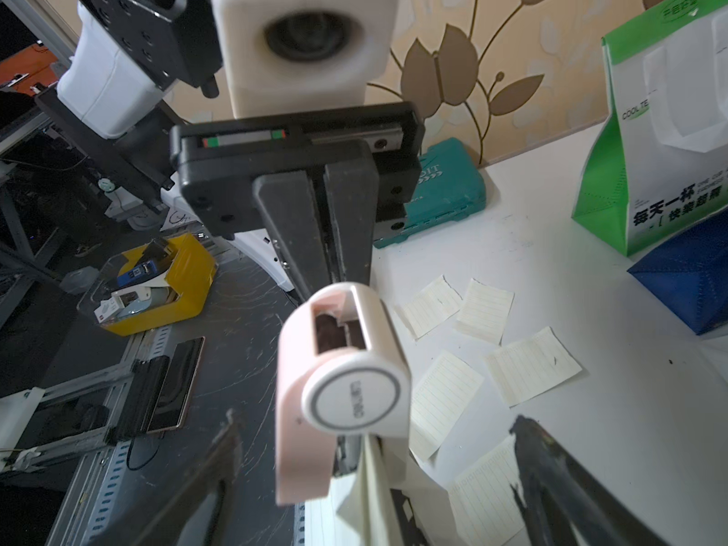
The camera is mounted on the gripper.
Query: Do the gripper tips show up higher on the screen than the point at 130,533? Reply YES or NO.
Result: YES
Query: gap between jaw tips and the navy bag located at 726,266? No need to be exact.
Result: 44 centimeters
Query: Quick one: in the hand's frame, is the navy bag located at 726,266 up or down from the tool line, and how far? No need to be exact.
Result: 6 centimeters down
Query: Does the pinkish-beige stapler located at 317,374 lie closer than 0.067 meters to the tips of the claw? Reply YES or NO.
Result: YES
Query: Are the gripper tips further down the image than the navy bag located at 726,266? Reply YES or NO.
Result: YES
